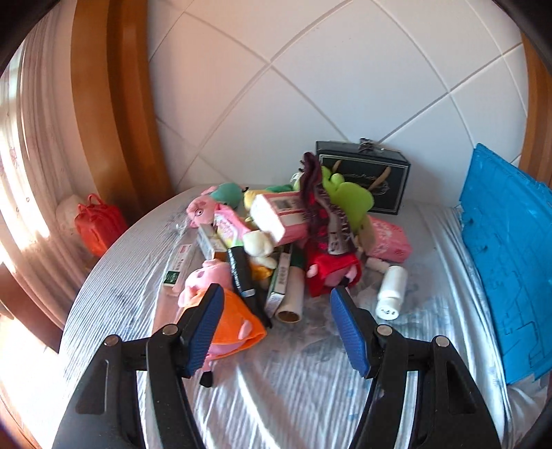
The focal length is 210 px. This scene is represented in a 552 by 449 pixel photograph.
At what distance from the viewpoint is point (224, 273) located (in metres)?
0.355

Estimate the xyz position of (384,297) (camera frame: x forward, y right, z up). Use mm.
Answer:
(335, 198, -115)

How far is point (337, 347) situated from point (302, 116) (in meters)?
0.621

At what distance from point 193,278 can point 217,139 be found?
52.6 cm

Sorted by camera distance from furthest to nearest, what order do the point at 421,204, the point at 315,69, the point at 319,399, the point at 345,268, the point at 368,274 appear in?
the point at 421,204 → the point at 315,69 → the point at 368,274 → the point at 345,268 → the point at 319,399

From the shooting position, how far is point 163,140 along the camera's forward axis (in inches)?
27.81

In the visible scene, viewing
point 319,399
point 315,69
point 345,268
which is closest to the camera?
point 319,399

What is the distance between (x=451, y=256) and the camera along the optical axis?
1.396 feet

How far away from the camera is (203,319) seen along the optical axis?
85 mm

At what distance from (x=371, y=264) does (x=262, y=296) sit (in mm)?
248

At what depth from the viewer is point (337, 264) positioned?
1.146 ft

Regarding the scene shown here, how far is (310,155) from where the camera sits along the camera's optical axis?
35.9cm

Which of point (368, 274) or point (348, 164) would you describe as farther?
point (348, 164)

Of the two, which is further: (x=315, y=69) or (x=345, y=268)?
(x=315, y=69)

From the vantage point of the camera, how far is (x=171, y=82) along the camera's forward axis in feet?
1.808

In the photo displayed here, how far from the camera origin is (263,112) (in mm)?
599

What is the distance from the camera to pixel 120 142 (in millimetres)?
578

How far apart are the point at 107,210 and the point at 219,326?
0.697 metres

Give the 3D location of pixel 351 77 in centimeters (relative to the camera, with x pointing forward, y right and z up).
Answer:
(47.5, 22.6, 46.5)

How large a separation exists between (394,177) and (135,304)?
0.736m

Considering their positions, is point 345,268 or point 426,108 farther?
point 426,108

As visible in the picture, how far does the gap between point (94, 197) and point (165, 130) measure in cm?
43.5

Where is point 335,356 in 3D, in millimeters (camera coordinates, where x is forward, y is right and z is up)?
(296, 99, -201)
